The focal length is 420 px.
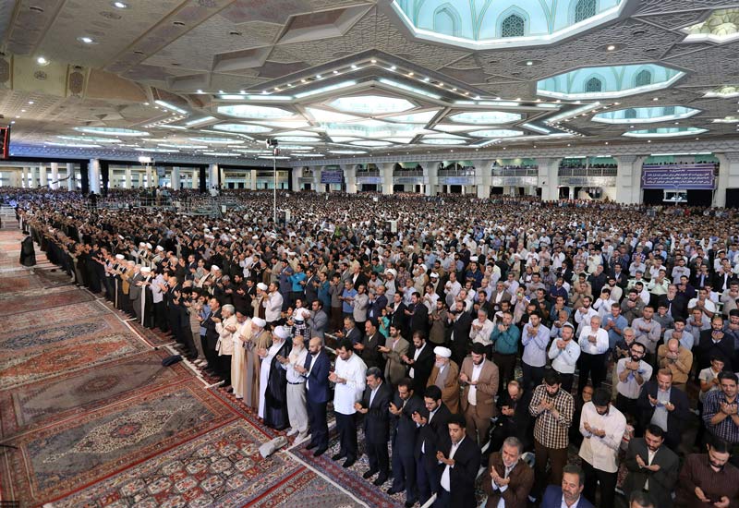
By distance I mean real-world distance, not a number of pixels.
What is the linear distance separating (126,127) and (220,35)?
53.6 feet

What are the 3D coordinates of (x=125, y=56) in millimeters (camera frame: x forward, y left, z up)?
(9367, 5414, 4370)

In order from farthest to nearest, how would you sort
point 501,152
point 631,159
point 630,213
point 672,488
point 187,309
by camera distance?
point 501,152 → point 631,159 → point 630,213 → point 187,309 → point 672,488

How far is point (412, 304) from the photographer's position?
7051 mm

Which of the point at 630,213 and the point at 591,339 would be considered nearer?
the point at 591,339

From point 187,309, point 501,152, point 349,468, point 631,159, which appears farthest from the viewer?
point 501,152

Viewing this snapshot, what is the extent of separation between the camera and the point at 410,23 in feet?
25.3

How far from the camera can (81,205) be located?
28.6 m

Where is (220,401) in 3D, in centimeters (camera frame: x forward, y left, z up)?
(579, 204, -202)

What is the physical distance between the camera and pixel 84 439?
4941 millimetres

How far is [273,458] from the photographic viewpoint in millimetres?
4594

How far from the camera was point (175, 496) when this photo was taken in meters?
4.04

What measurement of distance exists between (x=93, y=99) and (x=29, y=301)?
22.5 ft

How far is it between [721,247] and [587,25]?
8180 millimetres

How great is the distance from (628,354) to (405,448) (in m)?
2.78

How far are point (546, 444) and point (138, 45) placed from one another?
32.4 ft

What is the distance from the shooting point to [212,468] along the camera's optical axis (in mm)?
4434

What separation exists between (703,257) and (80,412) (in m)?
12.9

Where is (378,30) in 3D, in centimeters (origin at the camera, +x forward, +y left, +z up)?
(778, -16, 411)

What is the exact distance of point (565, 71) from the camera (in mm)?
10508

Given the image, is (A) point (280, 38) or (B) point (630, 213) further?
(B) point (630, 213)

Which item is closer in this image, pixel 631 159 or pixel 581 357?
pixel 581 357

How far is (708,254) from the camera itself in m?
11.3
